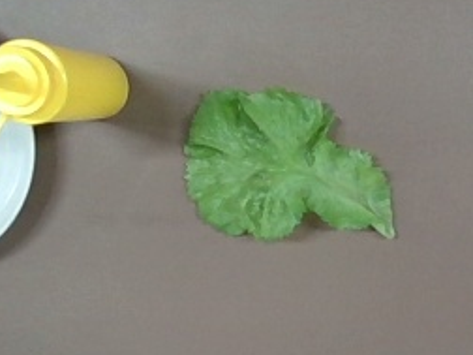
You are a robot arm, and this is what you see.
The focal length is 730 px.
[request] Which direction, right or left from the camera's perspective, does the yellow squeeze bottle at (38, 83) travel if someone pushes it directly away from the green lettuce leaf?
[reply] left
[request] Suppose the green lettuce leaf leans over sideways onto the yellow squeeze bottle at (38, 83). Which side of the green lettuce leaf should be propped, left or right, camera's view?
[reply] left
